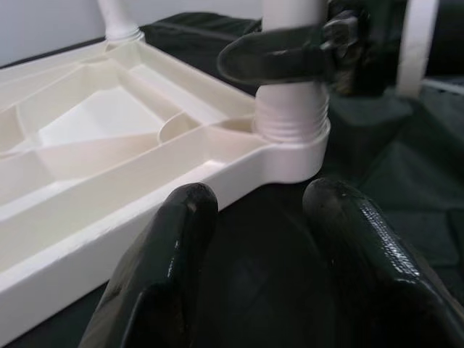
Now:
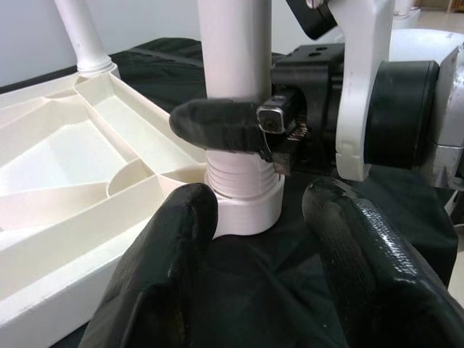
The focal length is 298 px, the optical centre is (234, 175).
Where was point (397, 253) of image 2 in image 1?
on the gripper
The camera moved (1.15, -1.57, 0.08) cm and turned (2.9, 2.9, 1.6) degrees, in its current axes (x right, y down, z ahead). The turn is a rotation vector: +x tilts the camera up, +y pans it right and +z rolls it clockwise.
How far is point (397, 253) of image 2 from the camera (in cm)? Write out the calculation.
In image 1: it moves with the camera, so can't triangulate
Depth ≈ 5.9 cm
